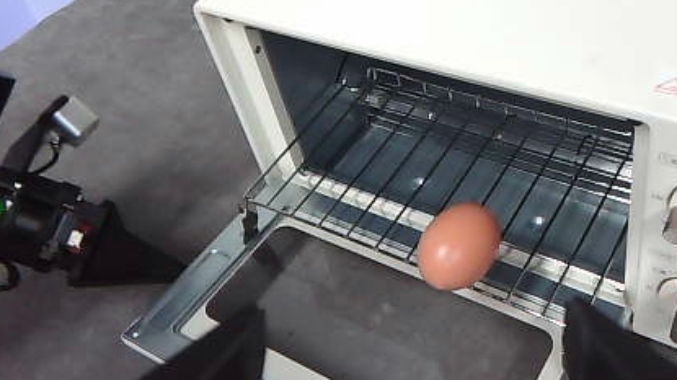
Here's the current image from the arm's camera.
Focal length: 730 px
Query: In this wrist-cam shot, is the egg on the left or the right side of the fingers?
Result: Right.
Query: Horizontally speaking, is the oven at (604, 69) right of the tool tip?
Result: Yes.
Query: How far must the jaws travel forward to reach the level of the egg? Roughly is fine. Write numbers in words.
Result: Two hundred eighty-six millimetres.
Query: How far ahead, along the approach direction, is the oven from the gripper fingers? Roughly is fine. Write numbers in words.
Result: Two hundred forty-nine millimetres.
